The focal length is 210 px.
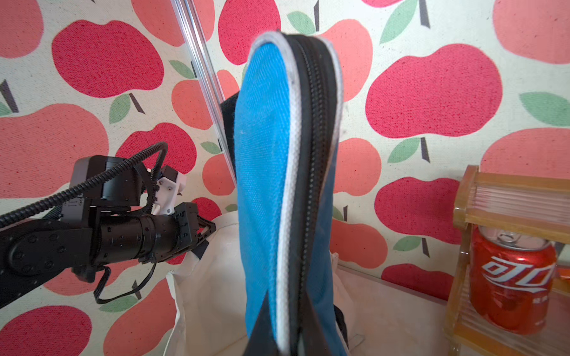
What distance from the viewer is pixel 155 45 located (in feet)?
1.645

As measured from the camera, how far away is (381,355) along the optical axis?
0.403 meters

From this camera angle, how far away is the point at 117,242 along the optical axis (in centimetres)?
24.6

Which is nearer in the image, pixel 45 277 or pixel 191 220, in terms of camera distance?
pixel 45 277

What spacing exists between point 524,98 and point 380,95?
0.617 feet

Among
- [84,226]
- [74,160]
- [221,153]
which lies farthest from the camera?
[221,153]

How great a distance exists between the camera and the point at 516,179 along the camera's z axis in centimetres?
26.3

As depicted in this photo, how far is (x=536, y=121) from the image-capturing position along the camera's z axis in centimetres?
29.9

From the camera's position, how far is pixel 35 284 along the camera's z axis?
0.181 metres

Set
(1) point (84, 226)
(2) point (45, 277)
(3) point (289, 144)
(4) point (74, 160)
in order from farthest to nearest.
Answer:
(4) point (74, 160)
(1) point (84, 226)
(2) point (45, 277)
(3) point (289, 144)

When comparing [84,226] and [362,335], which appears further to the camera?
[362,335]

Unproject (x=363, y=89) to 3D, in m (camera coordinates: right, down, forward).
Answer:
(0.150, -0.157, 0.405)

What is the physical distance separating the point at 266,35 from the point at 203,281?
40.4 centimetres

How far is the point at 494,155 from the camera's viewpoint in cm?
34.2

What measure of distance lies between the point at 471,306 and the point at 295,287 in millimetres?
345

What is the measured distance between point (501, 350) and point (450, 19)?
397 mm

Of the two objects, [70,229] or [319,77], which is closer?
[319,77]

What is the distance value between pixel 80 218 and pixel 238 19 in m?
0.479

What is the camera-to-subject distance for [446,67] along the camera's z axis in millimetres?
327

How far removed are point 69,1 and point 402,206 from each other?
2.452 feet

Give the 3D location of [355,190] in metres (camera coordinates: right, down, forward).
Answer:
(0.167, 0.027, 0.506)

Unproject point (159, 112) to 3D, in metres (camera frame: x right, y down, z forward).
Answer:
(-0.306, -0.149, 0.515)

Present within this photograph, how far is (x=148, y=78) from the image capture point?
0.491 metres
